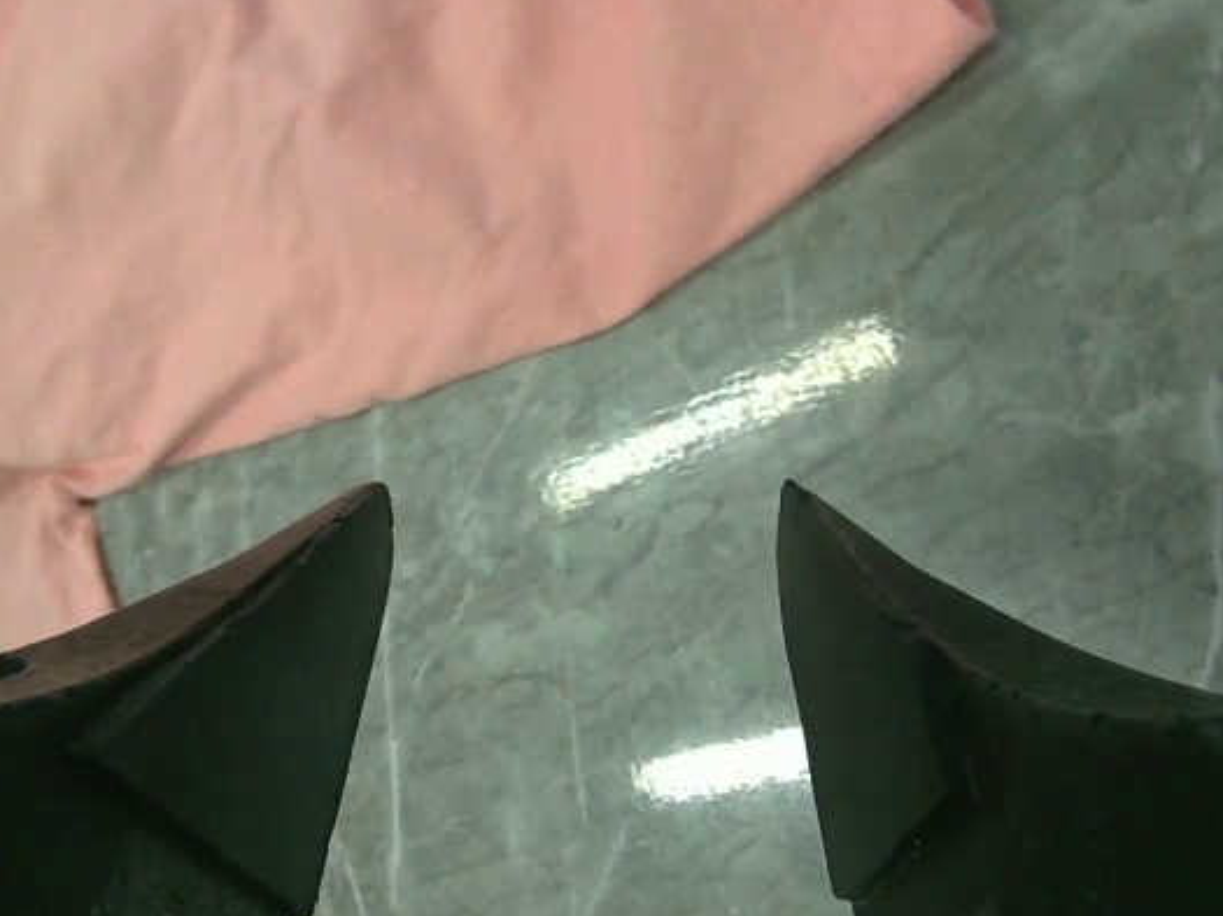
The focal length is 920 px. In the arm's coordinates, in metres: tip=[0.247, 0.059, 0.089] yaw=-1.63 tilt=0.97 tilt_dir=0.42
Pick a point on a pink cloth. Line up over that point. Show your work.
Pink cloth: at (250, 143)
Going straight down, the gripper lands at: (792, 459)
Offset right in the picture ≈ -0.199 m
Offset up in the picture ≈ 0.098 m
Picture right, in the arm's axes = (cos(yaw), sin(yaw)) = (cos(-1.63), sin(-1.63)) = (-0.059, -0.998)
Picture up, in the arm's axes = (-sin(yaw), cos(yaw)) = (0.998, -0.059)
Move = offset right × picture right + offset up × picture up = -0.199 × (-0.059, -0.998) + 0.098 × (0.998, -0.059) = (0.110, 0.193) m
New position = tip + move = (0.247, 0.059) + (0.110, 0.193) = (0.357, 0.252) m
Distance to move = √(0.110² + 0.193²) = 0.222 m
Lined up to begin with (within 0.02 m)? 0.222 ≥ 0.02, so no
